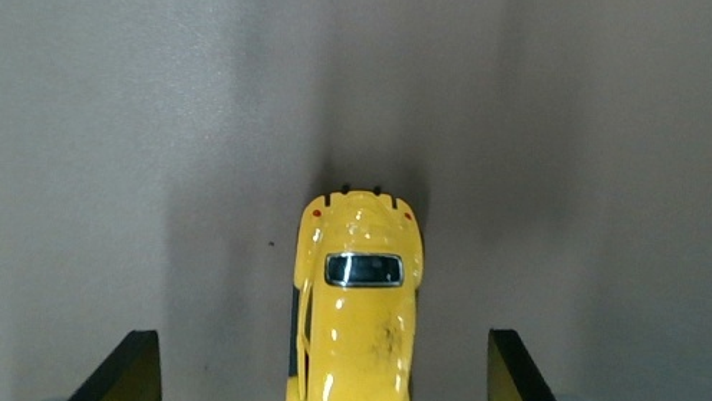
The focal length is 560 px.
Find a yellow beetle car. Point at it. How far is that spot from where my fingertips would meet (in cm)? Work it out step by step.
Where the fingertips would meet: pixel (325, 340), depth ~ 16.4 cm
Yellow beetle car: pixel (358, 278), depth ~ 17.9 cm
Forward = object depth - fingertip depth = 17.9 - 16.4 = 1.5 cm
Right of the fingertips ~ 1.0 cm
Down from the fingertips ~ -1.5 cm
Distance = sqrt(forward**2 + right**2 + down**2) = sqrt(1.5**2 + 1.0**2 + (-1.5)**2) = 2.3 cm
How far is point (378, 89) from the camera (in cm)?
20.6
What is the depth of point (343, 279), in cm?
17.9
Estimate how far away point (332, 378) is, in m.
0.179
